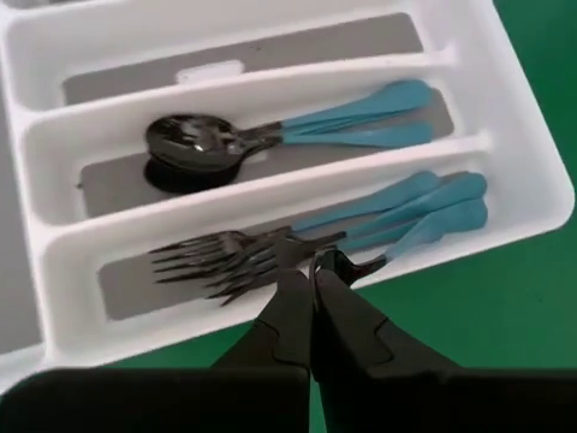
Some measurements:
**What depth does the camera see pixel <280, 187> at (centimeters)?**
~21.4 centimeters

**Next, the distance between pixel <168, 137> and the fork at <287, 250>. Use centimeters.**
~9.1 centimeters

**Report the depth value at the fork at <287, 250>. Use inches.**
~8.7 inches

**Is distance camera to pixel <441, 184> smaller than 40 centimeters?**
Yep

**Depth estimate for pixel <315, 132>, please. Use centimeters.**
~24.3 centimeters

